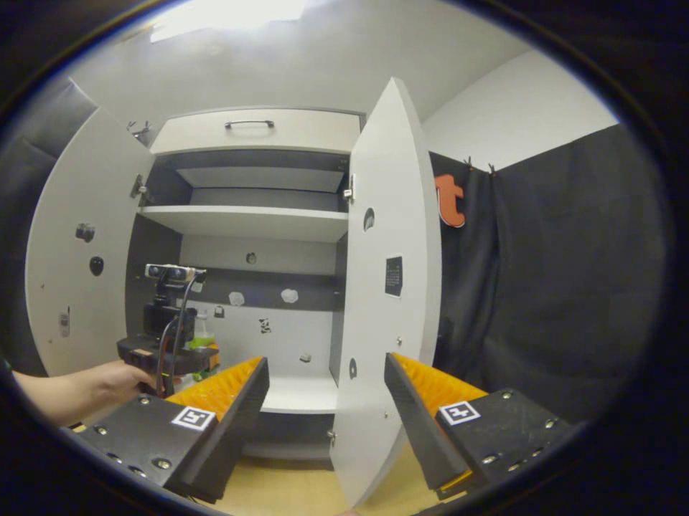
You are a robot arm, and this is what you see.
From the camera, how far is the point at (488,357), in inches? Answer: 32.4 inches
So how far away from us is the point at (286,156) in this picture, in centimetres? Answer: 44.2 centimetres
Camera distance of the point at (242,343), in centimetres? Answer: 59.4 centimetres
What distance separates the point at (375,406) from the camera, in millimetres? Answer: 208 millimetres
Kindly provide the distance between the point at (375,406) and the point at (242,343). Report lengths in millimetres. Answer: 523 millimetres
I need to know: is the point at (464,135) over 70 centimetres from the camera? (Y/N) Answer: Y
